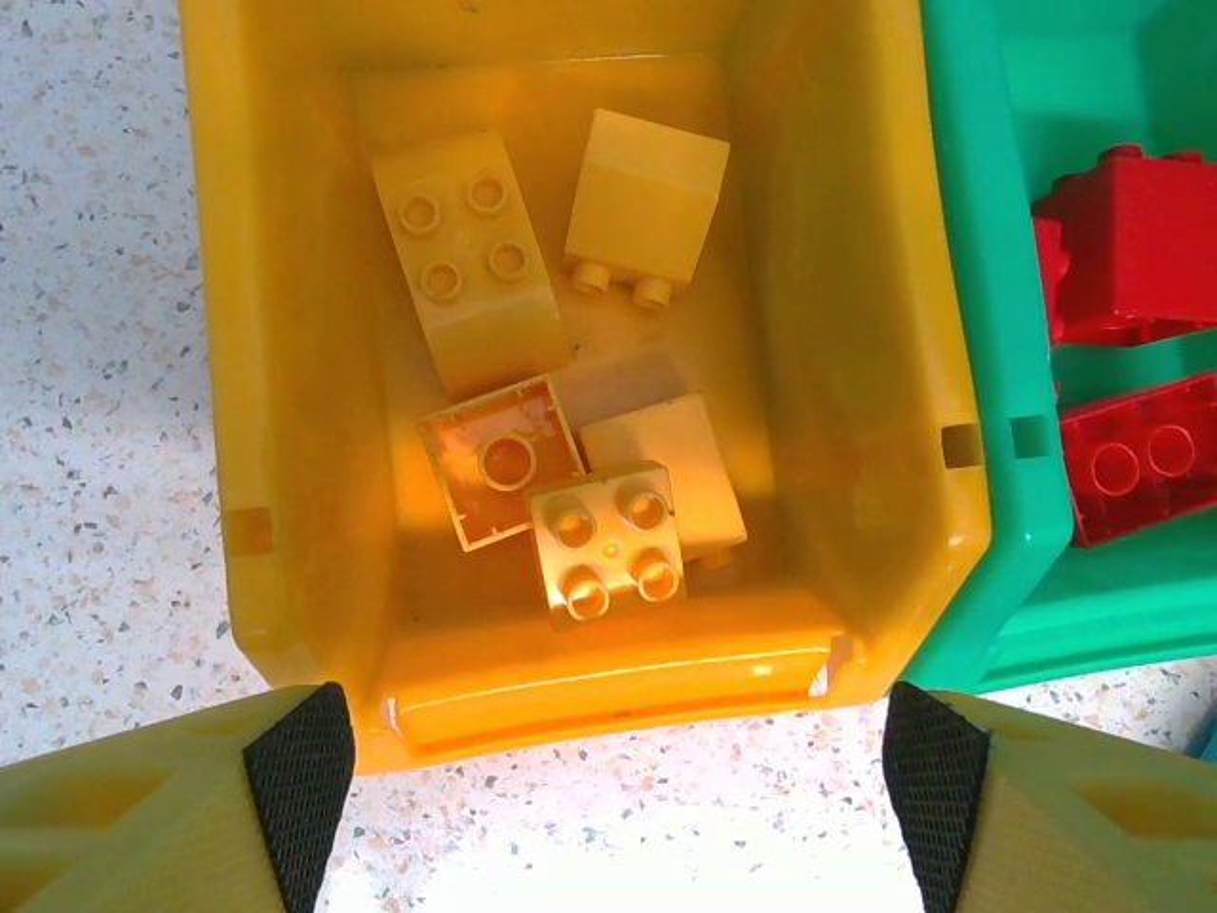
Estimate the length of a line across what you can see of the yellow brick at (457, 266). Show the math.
Real span ≈ 3.1 cm
Opposite edges: (409, 282), (536, 241)
Span in pixels = sqrt((536 - 409)^2 + (282 - 241)^2) = 133 px
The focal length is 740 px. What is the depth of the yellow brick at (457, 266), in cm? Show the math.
Distance = focal length * real span / span in pixels = 740 * 3.1 / 133 = 17.2 cm
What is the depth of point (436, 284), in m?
0.170
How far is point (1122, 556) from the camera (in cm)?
17.3
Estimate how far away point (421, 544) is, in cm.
18.7
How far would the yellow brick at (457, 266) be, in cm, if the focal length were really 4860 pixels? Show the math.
Distance = focal length * real span / span in pixels = 4860 * 3.1 / 133 = 113.3 cm
